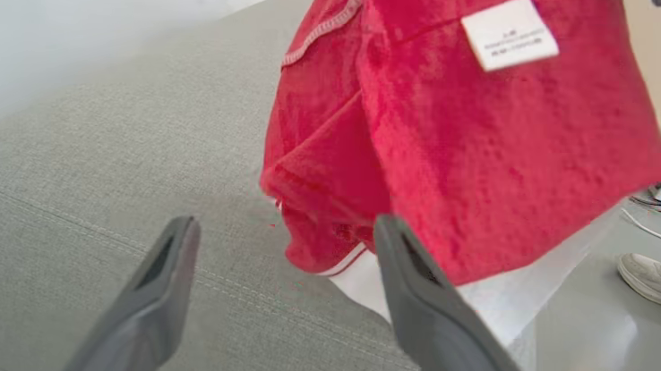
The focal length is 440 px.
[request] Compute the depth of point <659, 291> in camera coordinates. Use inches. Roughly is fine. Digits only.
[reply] 42
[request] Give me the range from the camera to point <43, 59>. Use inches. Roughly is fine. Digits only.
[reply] 27
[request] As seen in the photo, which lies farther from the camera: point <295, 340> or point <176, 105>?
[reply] point <176, 105>
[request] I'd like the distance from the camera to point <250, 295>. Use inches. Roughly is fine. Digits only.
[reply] 12
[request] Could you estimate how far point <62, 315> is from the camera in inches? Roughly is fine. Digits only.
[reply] 13
